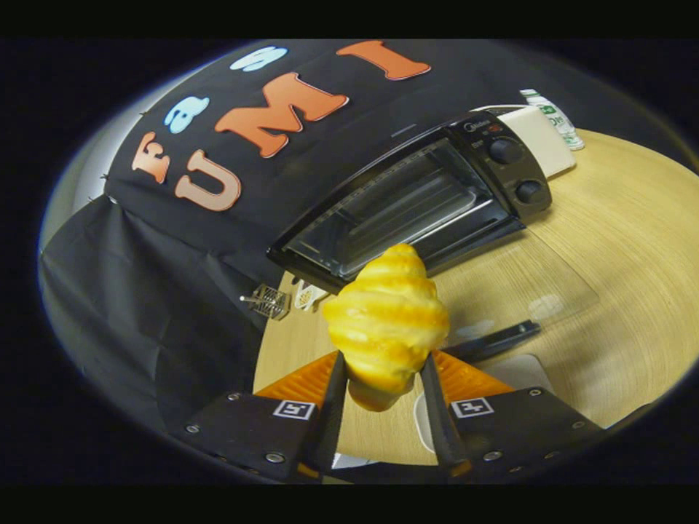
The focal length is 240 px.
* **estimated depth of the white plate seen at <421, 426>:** 20.1 centimeters
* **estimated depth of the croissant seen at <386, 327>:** 11.9 centimeters
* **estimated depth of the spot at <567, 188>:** 23.9 centimeters
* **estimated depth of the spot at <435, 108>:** 59.8 centimeters
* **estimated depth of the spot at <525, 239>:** 26.0 centimeters
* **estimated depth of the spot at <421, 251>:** 33.6 centimeters
